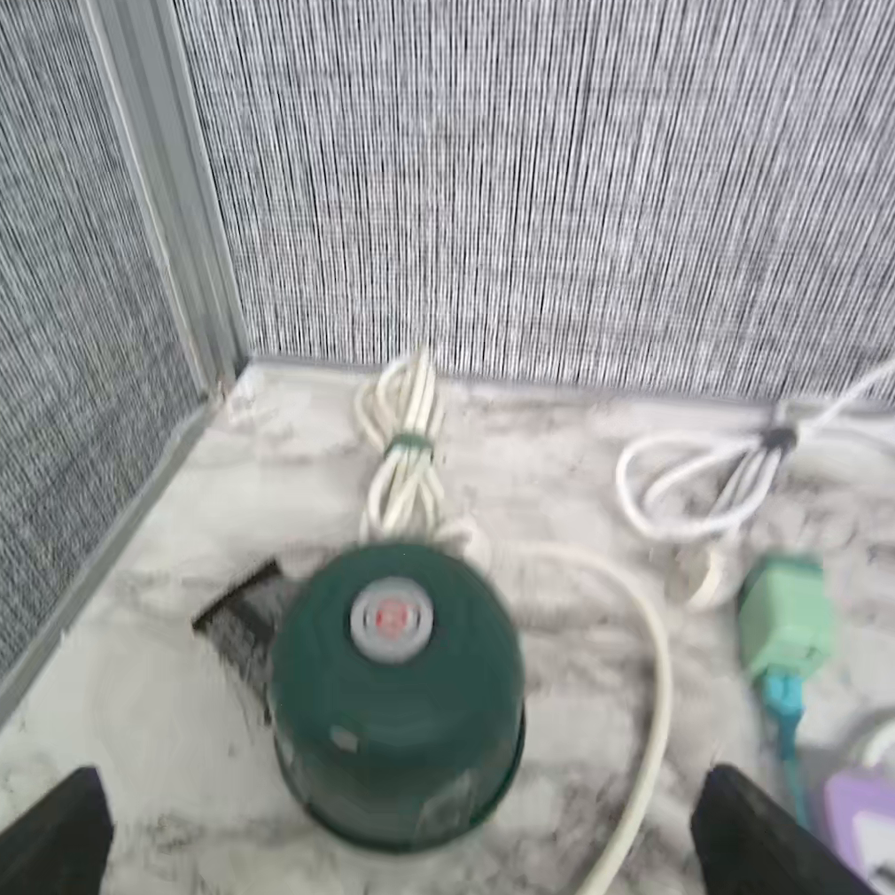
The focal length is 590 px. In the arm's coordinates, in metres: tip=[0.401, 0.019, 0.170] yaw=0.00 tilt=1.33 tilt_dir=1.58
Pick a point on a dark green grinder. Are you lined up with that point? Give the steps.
Dark green grinder: at (393, 698)
Where the gripper would land if lowered vertically: below the picture
Offset right in the picture ≈ 0.001 m
Offset up in the picture ≈ 0.043 m
Picture right, in the arm's axes = (cos(yaw), sin(yaw)) = (cos(0.00), sin(0.00)) = (1.000, 0.000)
Picture up, in the arm's axes = (-sin(yaw), cos(yaw)) = (0.000, 1.000)
Move = offset right × picture right + offset up × picture up = 0.001 × (1.000, 0.000) + 0.043 × (0.000, 1.000) = (0.001, 0.043) m
Goal = tip + move = (0.401, 0.019) + (0.001, 0.043) = (0.402, 0.062) m
Distance to move = √(0.001² + 0.043²) = 0.043 m
Lined up (within 0.02 m)? 0.043 ≥ 0.02, so no
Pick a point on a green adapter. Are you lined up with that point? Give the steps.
Green adapter: at (783, 623)
Where the gripper would land if lowered vertically: below the picture
Offset right in the picture ≈ 0.163 m
Offset up in the picture ≈ 0.107 m
Picture right, in the arm's axes = (cos(yaw), sin(yaw)) = (cos(0.00), sin(0.00)) = (1.000, 0.000)
Picture up, in the arm's axes = (-sin(yaw), cos(yaw)) = (0.000, 1.000)
Move = offset right × picture right + offset up × picture up = 0.163 × (1.000, 0.000) + 0.107 × (0.000, 1.000) = (0.163, 0.107) m
Goal = tip + move = (0.401, 0.019) + (0.163, 0.107) = (0.564, 0.126) m
Distance to move = √(0.163² + 0.107²) = 0.195 m
Lined up (within 0.02 m)? 0.195 ≥ 0.02, so no
